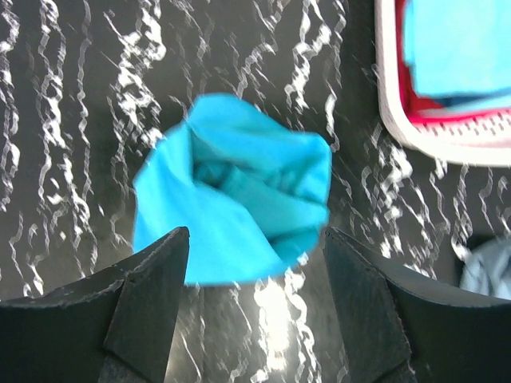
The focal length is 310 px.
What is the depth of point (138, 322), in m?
0.089
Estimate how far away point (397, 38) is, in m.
0.324
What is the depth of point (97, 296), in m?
0.071
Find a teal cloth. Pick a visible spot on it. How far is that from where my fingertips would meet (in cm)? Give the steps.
Where the fingertips would meet: at (254, 235), depth ≈ 14.9 cm
Teal cloth: at (231, 175), depth ≈ 32.0 cm
Forward = object depth - fingertip depth = 32.0 - 14.9 = 17.1 cm
Right of the fingertips ≈ -2.6 cm
Down from the fingertips ≈ -3.9 cm
Total distance = √(forward² + right² + down²) = √(17.1² + (-2.6)² + (-3.9)²) = 17.7 cm
